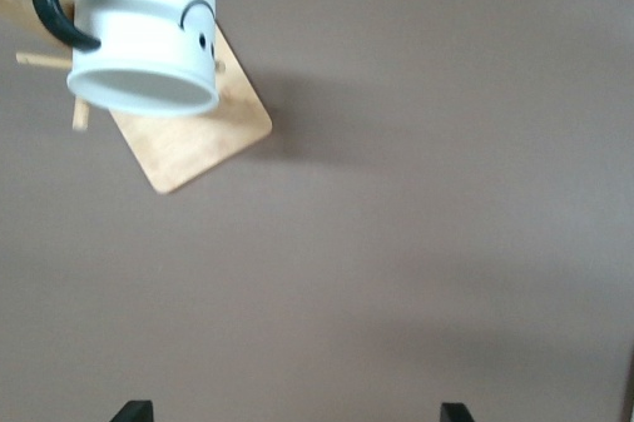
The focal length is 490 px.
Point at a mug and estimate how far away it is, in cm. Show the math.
Location: (140, 38)
Opposite edges: (45, 27), (214, 27)
Size in the image = 214 - 45 = 169 px
True size: about 10.0 cm
Depth = focal length * true size / size in the image = 490 * 10.0 / 169 = 29.0 cm
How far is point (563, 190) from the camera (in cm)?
56.7
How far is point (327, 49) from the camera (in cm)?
56.3
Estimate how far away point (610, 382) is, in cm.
58.2
